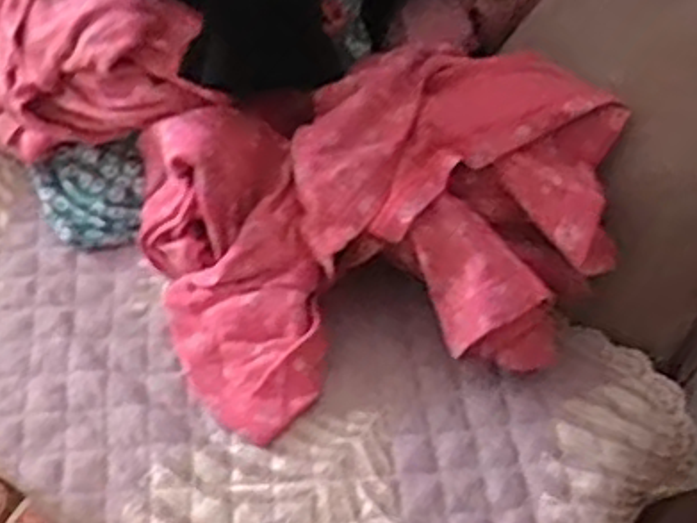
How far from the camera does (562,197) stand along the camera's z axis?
54.0cm

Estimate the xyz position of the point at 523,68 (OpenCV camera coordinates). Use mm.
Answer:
(95, -105, 568)

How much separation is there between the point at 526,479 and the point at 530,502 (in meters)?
0.015

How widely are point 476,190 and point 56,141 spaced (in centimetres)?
25.7

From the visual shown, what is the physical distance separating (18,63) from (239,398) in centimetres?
23.9

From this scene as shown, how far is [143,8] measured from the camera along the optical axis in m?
0.545

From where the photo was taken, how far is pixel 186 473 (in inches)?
20.20

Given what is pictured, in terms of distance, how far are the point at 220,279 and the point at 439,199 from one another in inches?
5.10

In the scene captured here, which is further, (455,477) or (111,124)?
(111,124)

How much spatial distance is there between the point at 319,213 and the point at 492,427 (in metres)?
0.148

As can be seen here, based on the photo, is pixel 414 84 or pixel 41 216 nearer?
pixel 414 84

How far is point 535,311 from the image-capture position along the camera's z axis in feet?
1.742

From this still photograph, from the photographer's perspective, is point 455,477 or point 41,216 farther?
point 41,216

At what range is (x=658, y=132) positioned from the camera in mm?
561

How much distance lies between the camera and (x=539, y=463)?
0.531 metres

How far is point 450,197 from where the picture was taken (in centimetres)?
54.3

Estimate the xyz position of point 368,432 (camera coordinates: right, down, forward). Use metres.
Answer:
(0.010, 0.091, 0.538)

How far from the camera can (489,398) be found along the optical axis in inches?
22.11

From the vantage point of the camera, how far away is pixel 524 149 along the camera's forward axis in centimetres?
54.3

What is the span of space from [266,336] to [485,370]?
0.123 meters

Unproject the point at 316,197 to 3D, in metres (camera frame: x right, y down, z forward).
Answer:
(-0.017, -0.034, 0.545)
